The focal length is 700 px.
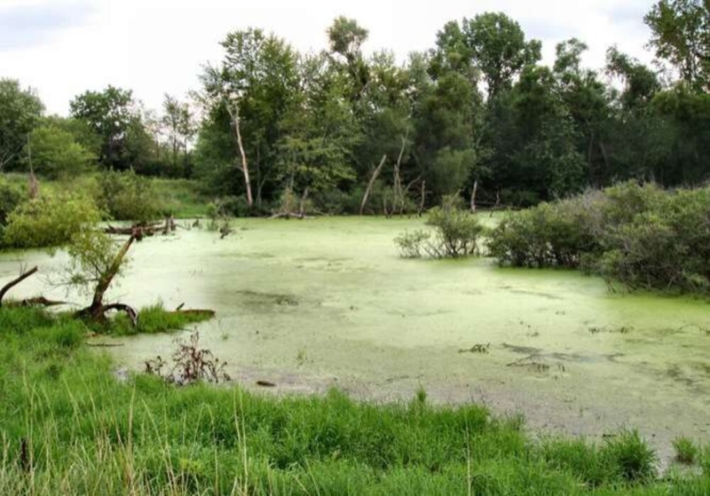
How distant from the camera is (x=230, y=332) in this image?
19.9 ft

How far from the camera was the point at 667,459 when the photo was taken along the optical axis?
3.22 metres

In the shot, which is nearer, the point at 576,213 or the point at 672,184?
the point at 576,213

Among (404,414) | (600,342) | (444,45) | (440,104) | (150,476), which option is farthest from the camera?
(444,45)

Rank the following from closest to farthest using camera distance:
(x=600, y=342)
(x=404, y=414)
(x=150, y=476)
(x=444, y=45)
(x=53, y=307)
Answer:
(x=150, y=476)
(x=404, y=414)
(x=600, y=342)
(x=53, y=307)
(x=444, y=45)

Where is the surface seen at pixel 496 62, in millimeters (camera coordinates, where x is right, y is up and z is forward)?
(7159, 9408, 35531)

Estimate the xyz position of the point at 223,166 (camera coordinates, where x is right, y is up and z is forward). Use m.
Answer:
(-4.81, 3.00, 25.67)

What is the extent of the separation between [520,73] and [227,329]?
27.6m

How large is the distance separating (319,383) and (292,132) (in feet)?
69.6

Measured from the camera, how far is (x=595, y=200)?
32.9ft

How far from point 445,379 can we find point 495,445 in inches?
52.7

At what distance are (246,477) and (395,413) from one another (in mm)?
1527

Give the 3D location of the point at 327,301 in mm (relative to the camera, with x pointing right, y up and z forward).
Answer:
(-296, -568, 7488)

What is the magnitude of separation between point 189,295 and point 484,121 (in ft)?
83.2

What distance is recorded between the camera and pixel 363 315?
672cm

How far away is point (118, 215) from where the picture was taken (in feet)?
67.3

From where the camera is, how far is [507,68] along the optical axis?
1401 inches

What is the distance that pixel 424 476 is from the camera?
2.82 metres

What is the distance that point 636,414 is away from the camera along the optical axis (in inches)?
151

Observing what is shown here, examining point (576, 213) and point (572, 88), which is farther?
point (572, 88)

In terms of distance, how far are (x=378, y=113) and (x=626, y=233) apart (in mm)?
18405

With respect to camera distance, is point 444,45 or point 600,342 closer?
point 600,342

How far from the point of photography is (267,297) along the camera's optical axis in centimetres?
773
